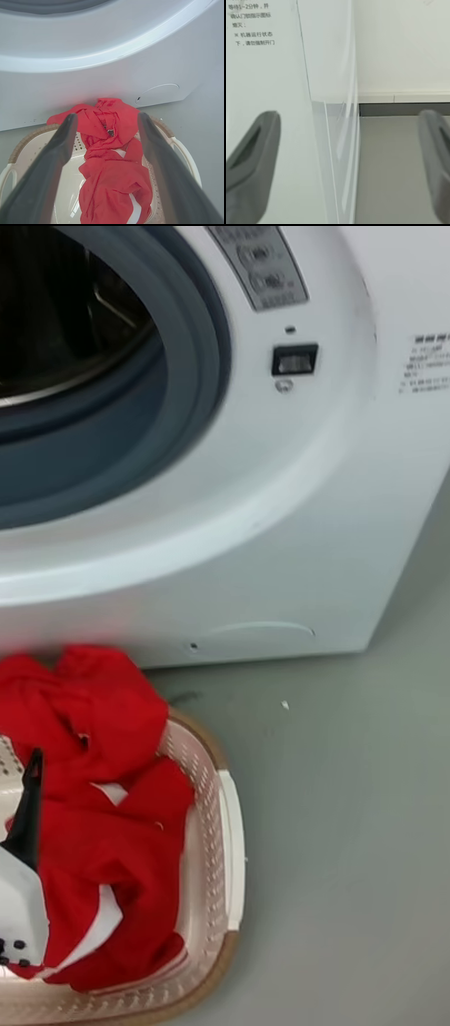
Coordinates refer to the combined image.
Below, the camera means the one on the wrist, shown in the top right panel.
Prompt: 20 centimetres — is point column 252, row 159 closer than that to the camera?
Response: Yes

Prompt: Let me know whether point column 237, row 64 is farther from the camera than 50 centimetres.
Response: No

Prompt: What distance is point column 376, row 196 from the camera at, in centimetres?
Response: 76.4

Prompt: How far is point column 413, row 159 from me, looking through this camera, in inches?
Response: 33.4

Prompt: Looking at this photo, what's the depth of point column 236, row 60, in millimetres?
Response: 269

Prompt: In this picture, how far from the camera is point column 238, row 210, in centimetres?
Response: 7.9

